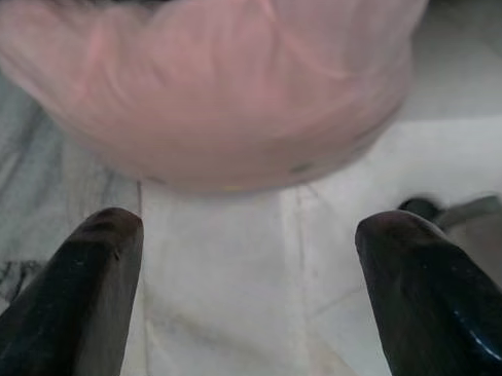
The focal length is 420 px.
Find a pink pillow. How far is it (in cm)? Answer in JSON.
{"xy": [219, 68], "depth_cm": 36.0}
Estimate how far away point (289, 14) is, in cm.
33.1
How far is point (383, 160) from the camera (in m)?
0.589
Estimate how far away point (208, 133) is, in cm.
40.8
